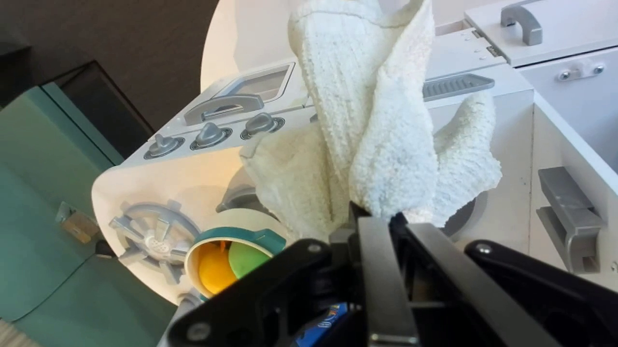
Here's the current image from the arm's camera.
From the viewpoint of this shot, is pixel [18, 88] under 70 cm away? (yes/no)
no
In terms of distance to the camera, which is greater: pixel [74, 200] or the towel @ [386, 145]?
pixel [74, 200]
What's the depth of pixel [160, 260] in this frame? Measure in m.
0.521 m
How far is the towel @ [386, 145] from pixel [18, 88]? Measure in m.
2.251 m
